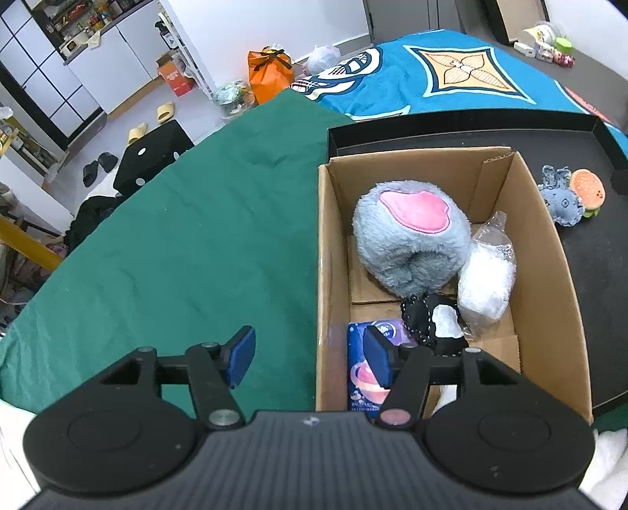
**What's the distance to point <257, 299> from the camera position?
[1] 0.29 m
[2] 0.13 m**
1

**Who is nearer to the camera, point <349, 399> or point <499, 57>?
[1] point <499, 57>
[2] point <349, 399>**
2

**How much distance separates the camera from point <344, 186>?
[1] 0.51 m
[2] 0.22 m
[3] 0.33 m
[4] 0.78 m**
2

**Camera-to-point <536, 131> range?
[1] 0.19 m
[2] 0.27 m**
2

